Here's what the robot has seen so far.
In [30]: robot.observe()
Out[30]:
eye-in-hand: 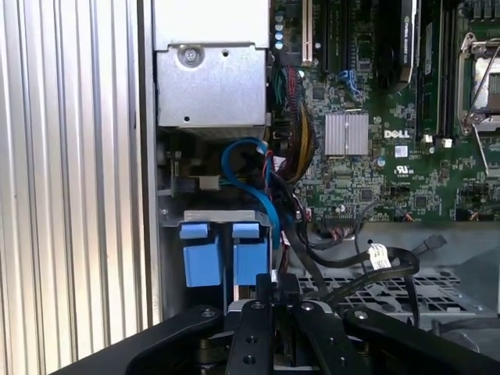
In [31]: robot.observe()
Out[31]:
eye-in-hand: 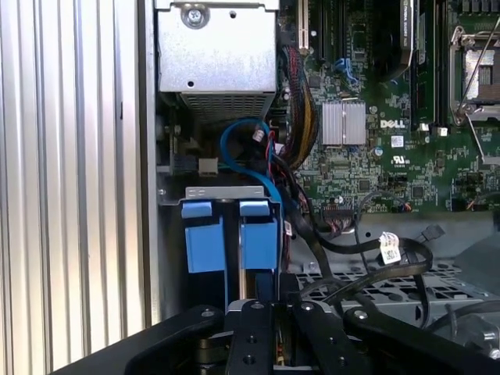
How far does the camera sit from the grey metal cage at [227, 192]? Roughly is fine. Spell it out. Seventeen centimetres
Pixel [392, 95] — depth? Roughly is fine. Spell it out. Thirty-one centimetres
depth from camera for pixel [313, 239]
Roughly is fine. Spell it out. Twenty-one centimetres
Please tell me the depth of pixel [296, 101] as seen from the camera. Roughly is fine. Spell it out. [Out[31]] Twenty-three centimetres
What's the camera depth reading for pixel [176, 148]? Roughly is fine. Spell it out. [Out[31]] Nineteen centimetres
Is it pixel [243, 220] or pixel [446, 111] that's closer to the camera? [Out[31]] Pixel [243, 220]
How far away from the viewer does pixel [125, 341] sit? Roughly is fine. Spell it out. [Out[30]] Nine centimetres
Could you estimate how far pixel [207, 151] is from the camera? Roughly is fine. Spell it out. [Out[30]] Twenty-seven centimetres
